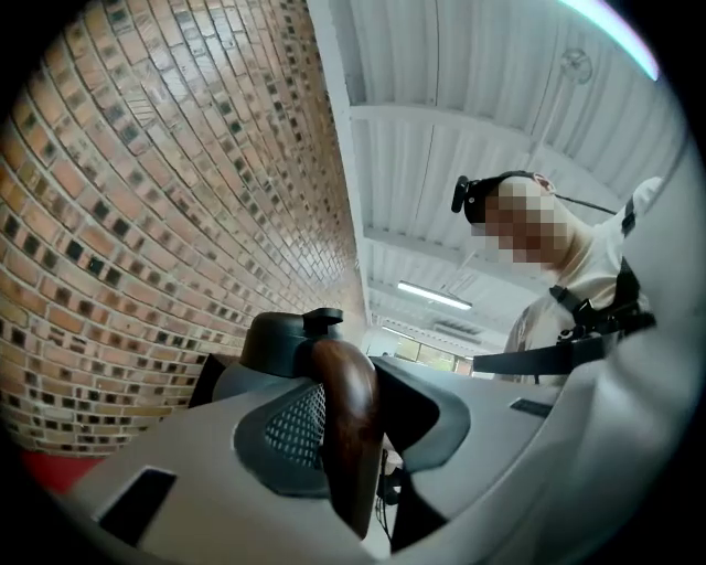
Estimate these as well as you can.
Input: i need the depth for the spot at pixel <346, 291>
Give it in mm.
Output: Approximately 2366 mm.
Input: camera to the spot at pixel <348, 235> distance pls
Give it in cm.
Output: Approximately 172.3 cm.
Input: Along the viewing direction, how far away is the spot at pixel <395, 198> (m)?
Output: Approximately 1.771 m.
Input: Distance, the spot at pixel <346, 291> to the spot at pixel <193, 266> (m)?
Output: Approximately 1.993 m.
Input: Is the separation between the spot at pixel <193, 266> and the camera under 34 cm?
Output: No.
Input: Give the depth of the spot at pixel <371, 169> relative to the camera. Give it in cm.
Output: Approximately 158.1 cm.
